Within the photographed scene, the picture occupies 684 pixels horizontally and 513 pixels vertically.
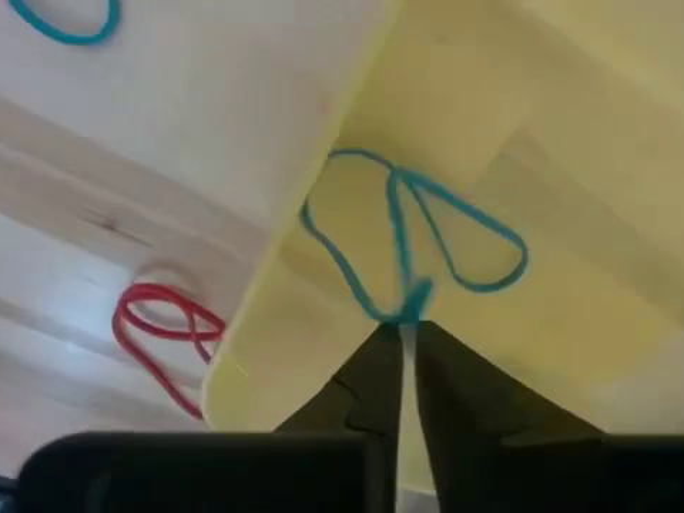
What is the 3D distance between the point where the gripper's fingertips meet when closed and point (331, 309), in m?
0.071

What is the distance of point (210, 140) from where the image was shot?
0.464ft

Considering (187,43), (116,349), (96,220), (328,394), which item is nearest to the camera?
(328,394)

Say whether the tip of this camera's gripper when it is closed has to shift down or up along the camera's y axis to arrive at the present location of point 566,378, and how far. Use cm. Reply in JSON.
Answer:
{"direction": "down", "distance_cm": 3.5}

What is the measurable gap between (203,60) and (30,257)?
92 mm

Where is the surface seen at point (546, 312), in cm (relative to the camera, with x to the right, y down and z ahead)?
(8.2, 2.3, 18.1)

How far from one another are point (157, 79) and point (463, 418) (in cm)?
12.0

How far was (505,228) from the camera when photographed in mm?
160

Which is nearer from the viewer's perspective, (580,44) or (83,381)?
(580,44)

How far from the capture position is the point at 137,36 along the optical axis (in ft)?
0.414

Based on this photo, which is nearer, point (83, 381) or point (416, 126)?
point (416, 126)

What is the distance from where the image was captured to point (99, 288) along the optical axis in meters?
0.169

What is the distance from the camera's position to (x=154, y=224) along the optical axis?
156 millimetres

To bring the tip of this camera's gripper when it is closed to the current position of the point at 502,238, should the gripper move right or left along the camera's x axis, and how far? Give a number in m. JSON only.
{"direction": "right", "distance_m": 0.042}

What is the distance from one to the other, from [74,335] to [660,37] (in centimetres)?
22.1

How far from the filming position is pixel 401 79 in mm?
133

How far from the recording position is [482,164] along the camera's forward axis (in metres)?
0.148

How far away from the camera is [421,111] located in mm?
138

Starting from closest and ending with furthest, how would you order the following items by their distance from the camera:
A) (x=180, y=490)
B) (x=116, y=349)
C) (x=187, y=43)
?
(x=180, y=490)
(x=187, y=43)
(x=116, y=349)

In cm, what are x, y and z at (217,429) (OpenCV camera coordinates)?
(-5.6, 7.8, 21.1)

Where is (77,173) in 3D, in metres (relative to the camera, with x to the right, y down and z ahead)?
(-0.081, -0.026, 0.146)

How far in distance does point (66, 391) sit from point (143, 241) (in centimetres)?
8.5

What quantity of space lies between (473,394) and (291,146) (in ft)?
0.325

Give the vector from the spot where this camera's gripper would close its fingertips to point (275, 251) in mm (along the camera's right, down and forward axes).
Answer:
(-39, -21, 55)

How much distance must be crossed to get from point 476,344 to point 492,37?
0.116 meters

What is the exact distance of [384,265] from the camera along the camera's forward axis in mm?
167

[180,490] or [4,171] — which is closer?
[180,490]
